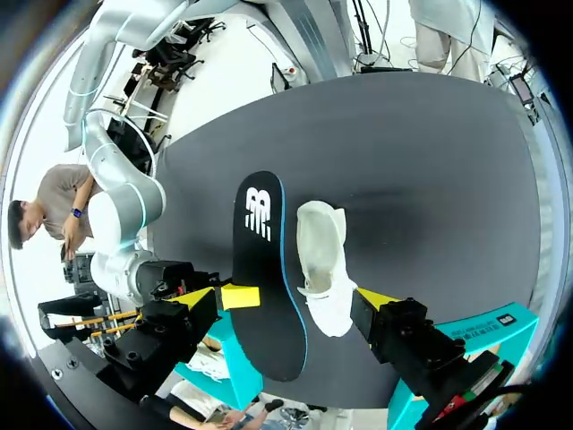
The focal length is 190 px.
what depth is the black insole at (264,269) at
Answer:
About 0.191 m
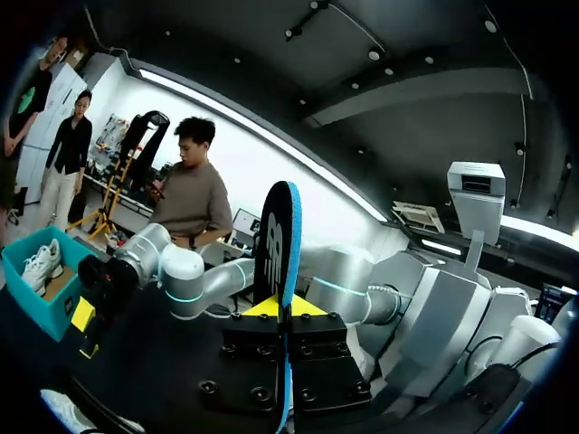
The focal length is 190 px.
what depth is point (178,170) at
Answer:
About 1.021 m
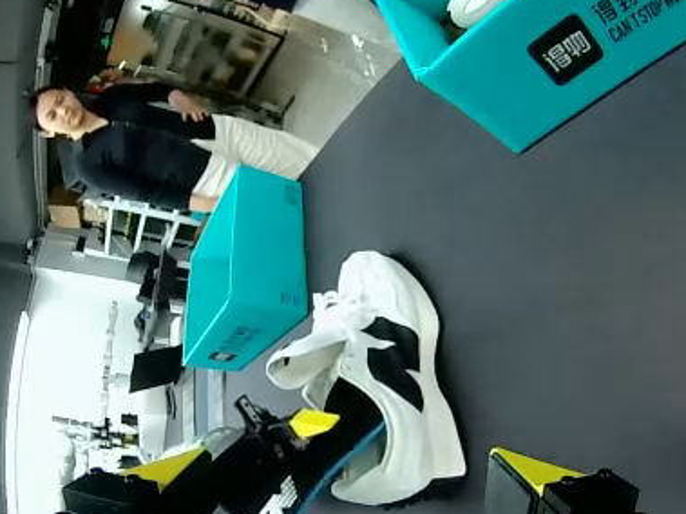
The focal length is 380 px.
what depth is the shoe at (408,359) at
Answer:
About 0.352 m
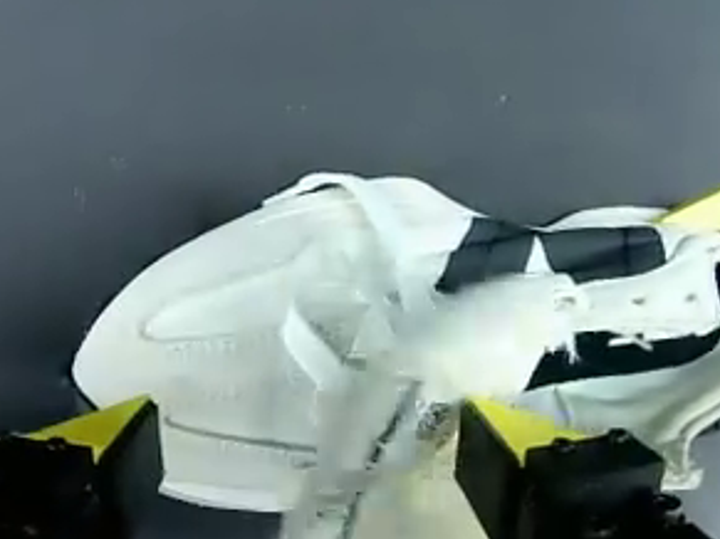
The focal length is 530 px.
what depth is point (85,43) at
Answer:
About 0.164 m
